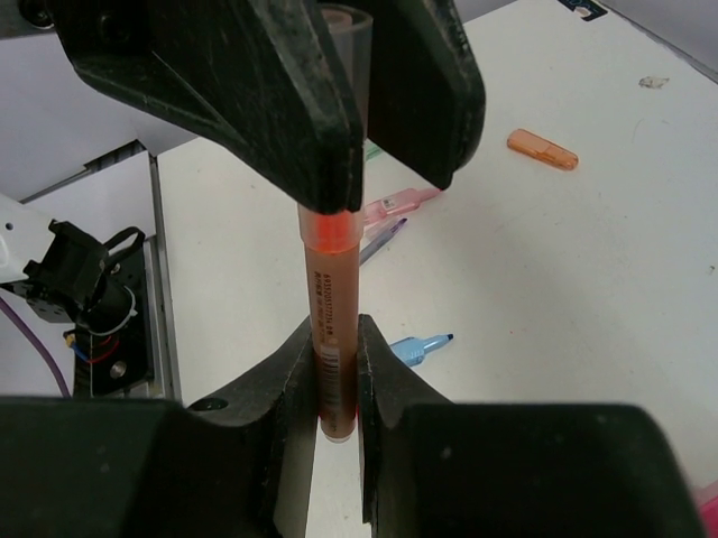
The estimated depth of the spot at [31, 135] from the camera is 25 inches.
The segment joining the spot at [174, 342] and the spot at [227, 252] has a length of 5 inches.
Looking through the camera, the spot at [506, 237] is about 19 inches away.
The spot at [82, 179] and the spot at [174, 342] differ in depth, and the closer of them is the spot at [174, 342].
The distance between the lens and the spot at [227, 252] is 22 inches.
